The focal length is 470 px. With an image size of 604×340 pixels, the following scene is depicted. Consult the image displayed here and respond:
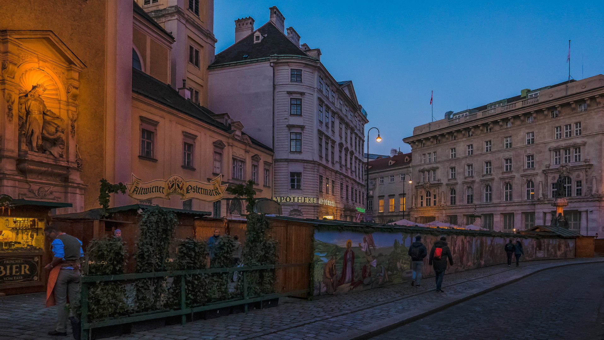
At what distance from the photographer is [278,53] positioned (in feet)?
149

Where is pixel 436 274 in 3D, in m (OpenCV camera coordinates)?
(4.33, 3.39, 15.04)

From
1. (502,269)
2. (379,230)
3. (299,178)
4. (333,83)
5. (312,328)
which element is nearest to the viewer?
(312,328)

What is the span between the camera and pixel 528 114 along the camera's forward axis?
60.3 meters

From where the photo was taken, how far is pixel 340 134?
55031 mm

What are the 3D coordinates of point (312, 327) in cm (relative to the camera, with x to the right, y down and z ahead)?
(20, 304, 896)

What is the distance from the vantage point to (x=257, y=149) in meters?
39.5

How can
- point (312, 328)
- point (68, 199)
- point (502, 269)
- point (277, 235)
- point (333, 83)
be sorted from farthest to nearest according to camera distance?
1. point (333, 83)
2. point (502, 269)
3. point (68, 199)
4. point (277, 235)
5. point (312, 328)

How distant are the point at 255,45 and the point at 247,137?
1505 centimetres

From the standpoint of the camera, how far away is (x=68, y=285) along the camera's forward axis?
853 centimetres

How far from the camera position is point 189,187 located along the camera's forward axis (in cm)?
1795

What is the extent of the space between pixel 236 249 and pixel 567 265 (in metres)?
26.5

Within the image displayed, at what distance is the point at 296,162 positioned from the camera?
43094 mm

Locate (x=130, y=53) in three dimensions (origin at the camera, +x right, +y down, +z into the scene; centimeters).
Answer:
(-871, -597, 2373)

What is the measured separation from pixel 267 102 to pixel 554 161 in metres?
37.3

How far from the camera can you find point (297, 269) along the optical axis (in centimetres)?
1259

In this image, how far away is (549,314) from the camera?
1148cm

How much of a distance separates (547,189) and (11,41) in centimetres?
5790

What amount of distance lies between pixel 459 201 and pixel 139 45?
5255 centimetres

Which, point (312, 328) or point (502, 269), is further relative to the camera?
point (502, 269)

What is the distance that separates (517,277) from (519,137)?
4588 cm

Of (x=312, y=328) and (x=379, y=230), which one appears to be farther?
(x=379, y=230)

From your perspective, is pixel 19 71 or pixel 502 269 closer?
pixel 19 71
